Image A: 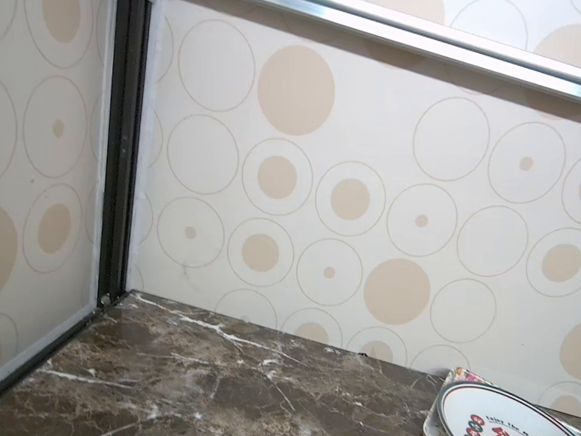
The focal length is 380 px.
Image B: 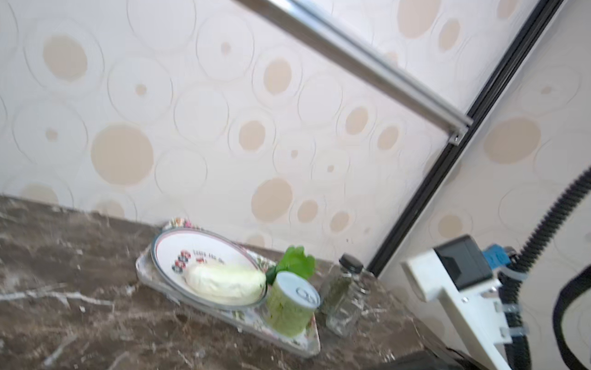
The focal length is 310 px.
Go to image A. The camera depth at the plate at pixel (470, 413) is 46.1 cm.
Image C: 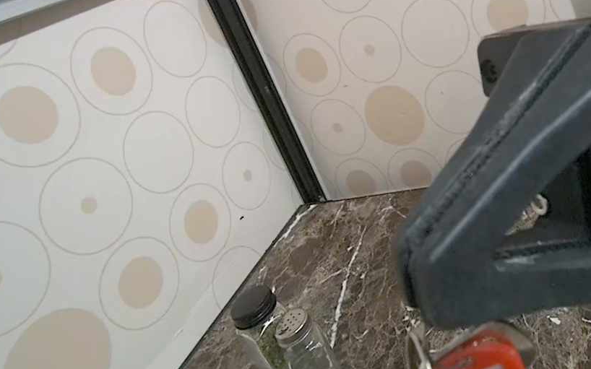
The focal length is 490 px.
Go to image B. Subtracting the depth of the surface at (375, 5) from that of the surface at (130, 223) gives -14.7 cm.
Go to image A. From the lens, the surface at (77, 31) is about 46.5 cm away.
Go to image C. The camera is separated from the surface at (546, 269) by 9.4 cm.
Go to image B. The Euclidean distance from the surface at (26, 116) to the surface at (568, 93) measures 104.5 cm.
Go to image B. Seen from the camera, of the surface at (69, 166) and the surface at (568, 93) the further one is the surface at (568, 93).
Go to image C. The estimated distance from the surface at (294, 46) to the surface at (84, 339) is 46.0 cm.
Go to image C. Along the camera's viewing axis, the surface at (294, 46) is 81.4 cm out.
